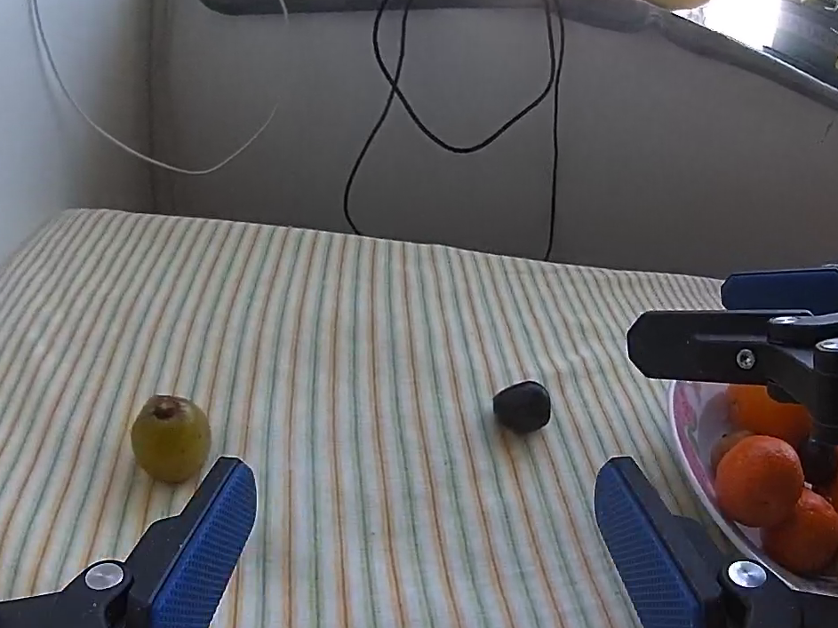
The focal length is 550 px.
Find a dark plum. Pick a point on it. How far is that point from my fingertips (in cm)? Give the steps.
Where the fingertips would meet: at (424, 459), depth ≈ 13.1 cm
Dark plum: at (522, 407), depth ≈ 23.5 cm
Forward = object depth − fingertip depth = 23.5 − 13.1 = 10.4 cm
Right of the fingertips ≈ 4.3 cm
Down from the fingertips ≈ 0.5 cm
Straight-line distance = √(forward² + right² + down²) = √(10.4² + 4.3² + 0.5²) = 11.3 cm
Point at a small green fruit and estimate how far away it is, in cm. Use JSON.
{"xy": [171, 438], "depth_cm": 18.0}
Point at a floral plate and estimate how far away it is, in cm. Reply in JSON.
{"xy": [690, 432], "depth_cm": 22.8}
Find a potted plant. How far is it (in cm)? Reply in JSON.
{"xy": [828, 14], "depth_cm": 43.9}
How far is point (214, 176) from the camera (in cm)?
50.3
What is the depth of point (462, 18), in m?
0.432
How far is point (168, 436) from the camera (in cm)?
17.9
